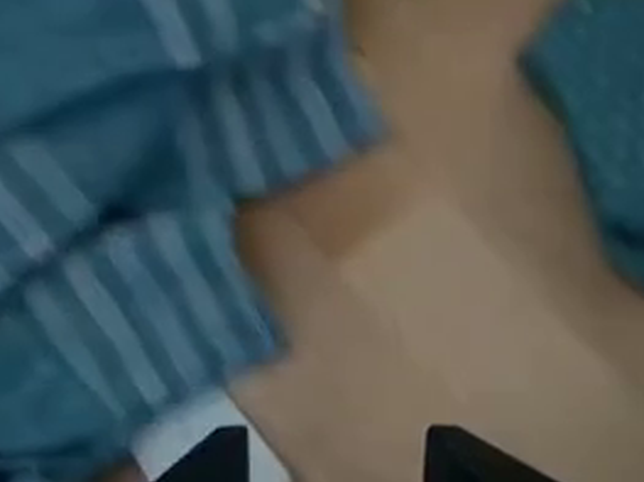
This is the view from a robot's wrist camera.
The z-distance from the camera to the surface at (520, 13) is 29.8 centimeters.
The z-distance from the camera to the surface at (593, 475) is 23.4 centimeters.
The z-distance from the camera to the surface at (209, 42) is 25.5 centimeters.
The z-distance from the camera to the surface at (179, 160) is 26.6 centimeters.
The z-distance from the camera to the surface at (82, 42) is 24.2 centimeters.
The z-distance from the camera to the surface at (576, 404) is 24.3 centimeters.
From the lens, the surface at (454, 407) is about 24.8 centimeters away.
